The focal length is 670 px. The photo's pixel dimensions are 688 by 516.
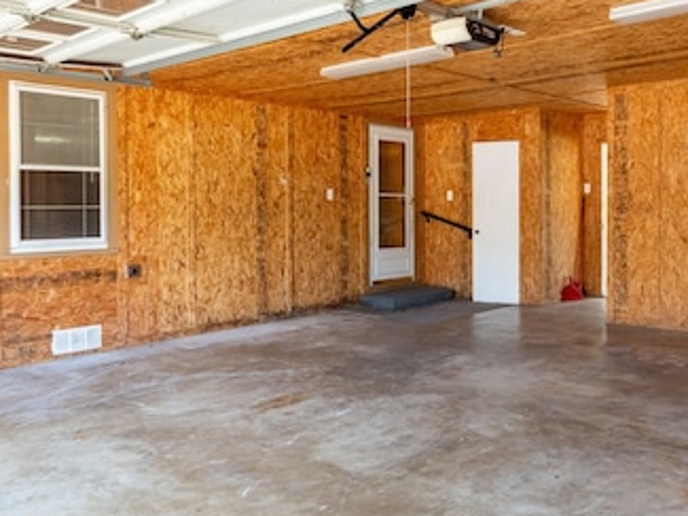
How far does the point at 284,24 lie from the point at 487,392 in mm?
2913

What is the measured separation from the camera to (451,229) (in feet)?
31.0

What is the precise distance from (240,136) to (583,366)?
14.6ft

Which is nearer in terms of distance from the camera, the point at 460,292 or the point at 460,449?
the point at 460,449

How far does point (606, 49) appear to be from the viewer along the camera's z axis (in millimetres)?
5197

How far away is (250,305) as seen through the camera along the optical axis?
789cm

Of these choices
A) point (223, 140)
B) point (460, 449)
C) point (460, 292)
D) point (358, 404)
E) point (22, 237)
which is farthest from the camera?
point (460, 292)

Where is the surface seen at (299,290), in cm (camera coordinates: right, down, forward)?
(-51, 40, 839)

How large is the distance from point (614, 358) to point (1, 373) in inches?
203

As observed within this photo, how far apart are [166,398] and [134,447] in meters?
1.00

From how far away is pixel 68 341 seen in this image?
6467 millimetres

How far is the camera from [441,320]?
7.76 metres

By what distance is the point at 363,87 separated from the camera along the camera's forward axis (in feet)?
22.7

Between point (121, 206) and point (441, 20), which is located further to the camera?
point (121, 206)

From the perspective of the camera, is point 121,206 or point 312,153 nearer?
point 121,206

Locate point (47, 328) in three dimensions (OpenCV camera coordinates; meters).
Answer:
(-2.59, 0.62, 6.35)

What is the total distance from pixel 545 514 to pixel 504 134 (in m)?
6.75

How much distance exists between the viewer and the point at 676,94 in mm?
6610

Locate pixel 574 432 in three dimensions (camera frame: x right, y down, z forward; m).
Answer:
(1.35, 1.02, 3.82)

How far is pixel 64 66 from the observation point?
6094 mm

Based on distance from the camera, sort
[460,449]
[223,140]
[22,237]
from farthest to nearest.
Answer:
[223,140] > [22,237] > [460,449]

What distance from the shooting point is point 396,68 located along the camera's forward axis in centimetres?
576

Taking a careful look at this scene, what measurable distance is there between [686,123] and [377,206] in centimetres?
413
